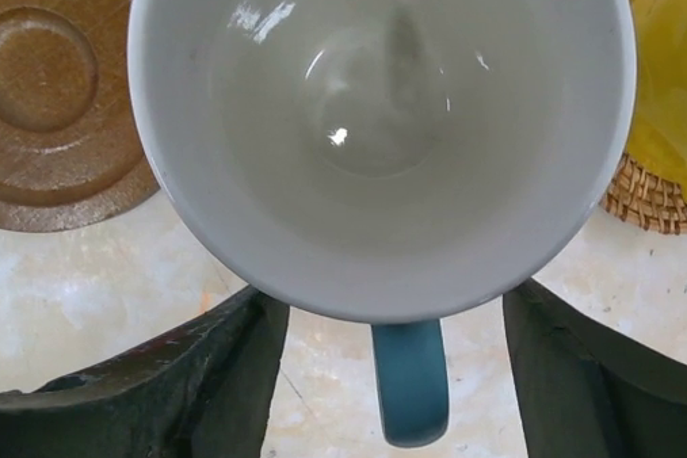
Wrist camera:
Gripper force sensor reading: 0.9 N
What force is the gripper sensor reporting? The gripper force sensor reads 0.9 N.
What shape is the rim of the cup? The rim of the cup is round.
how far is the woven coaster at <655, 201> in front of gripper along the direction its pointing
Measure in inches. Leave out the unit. 2.1
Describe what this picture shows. A white cup with a blue-green handle is seen from above between two dark gripper fingers, with a brown wooden-looking disc on the left and a yellow object on a woven mat on the right, all over a pale mottled surface.
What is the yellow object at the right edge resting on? A woven wicker mat
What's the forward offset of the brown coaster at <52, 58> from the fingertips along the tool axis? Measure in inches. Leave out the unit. 2.9
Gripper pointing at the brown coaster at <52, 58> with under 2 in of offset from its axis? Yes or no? No.
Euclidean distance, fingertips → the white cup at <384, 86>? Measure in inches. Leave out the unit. 2.1
